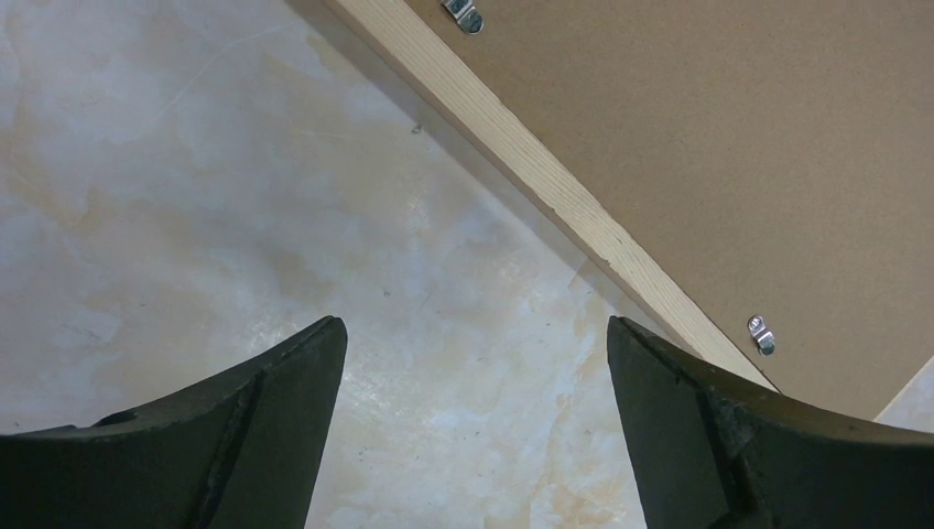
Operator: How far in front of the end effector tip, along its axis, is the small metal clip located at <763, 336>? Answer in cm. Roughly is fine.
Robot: 4 centimeters
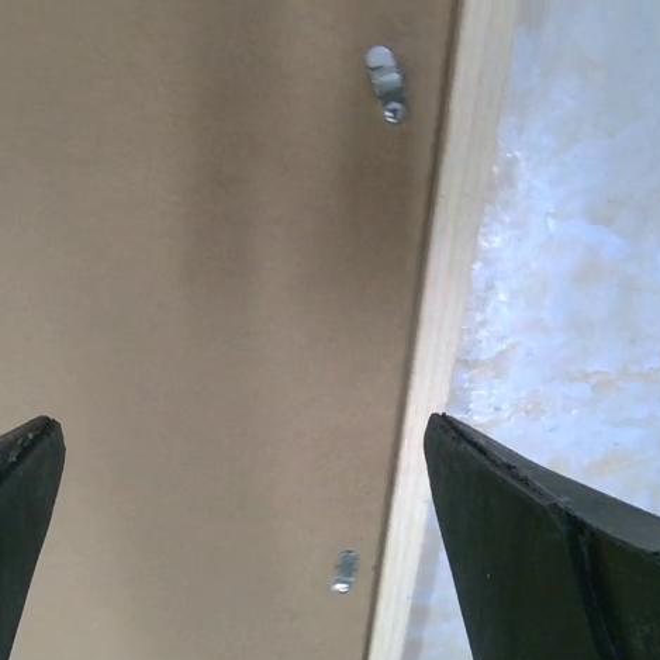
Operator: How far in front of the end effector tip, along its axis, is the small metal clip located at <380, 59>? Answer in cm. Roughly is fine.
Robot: 11 centimeters
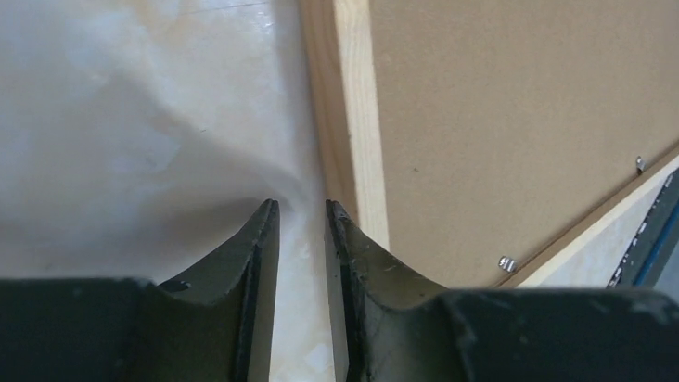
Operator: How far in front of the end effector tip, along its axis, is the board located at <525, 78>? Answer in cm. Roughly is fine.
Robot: 10 centimeters
